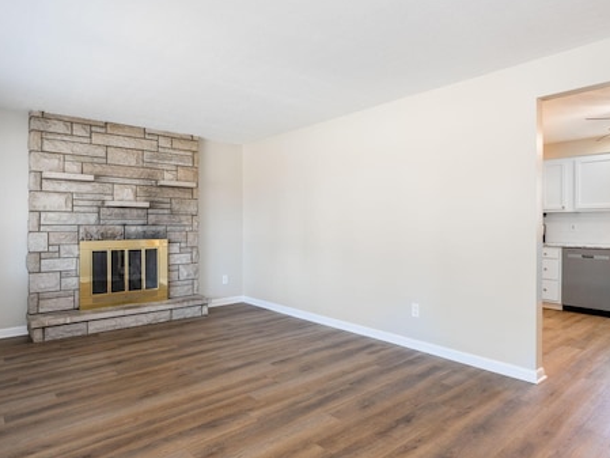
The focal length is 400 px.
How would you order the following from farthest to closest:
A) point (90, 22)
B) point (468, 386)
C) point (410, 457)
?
point (468, 386) → point (90, 22) → point (410, 457)

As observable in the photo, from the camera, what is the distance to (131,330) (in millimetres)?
4395

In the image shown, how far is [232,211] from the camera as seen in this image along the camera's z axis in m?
5.89

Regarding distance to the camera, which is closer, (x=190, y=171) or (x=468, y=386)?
(x=468, y=386)

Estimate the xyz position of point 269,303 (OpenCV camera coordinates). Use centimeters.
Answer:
(-48, 103, 547)

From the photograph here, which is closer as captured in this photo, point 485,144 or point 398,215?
point 485,144

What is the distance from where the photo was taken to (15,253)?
4.22 meters

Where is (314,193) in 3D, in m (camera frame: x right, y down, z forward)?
(0.12, -0.43, 4.78)

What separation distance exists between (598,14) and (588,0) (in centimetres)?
21

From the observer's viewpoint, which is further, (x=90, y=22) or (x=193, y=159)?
(x=193, y=159)

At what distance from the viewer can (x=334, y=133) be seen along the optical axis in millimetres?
4489

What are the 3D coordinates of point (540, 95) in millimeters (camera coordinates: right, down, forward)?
(1700, -962, 2843)

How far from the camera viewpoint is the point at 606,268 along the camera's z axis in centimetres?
492

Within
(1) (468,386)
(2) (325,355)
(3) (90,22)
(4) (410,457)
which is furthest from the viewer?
(2) (325,355)

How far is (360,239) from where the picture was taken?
166 inches

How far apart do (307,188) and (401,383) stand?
2.65 metres

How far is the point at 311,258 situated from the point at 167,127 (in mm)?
2392

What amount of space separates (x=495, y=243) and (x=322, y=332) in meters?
2.03

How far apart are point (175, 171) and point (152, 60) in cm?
241

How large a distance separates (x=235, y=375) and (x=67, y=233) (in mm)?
2728

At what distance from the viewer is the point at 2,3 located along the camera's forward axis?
2131mm

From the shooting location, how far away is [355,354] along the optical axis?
3565 millimetres

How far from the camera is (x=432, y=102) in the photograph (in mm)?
3529
